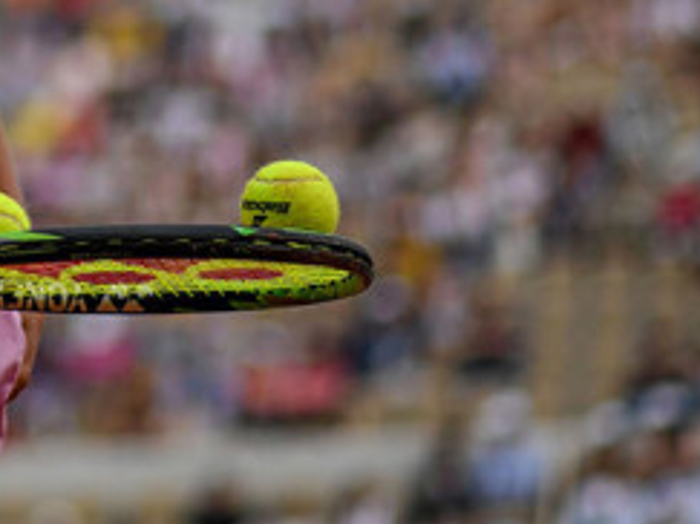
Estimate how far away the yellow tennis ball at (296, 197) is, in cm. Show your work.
Opposite edges: (238, 205), (340, 205)
True size: about 12.2 cm
Size in pixels = 340 - 238 = 102 px
Focal length: about 5140 px
Distance = focal length * true size / size in pixels = 5140 * 12.2 / 102 = 614.8 cm
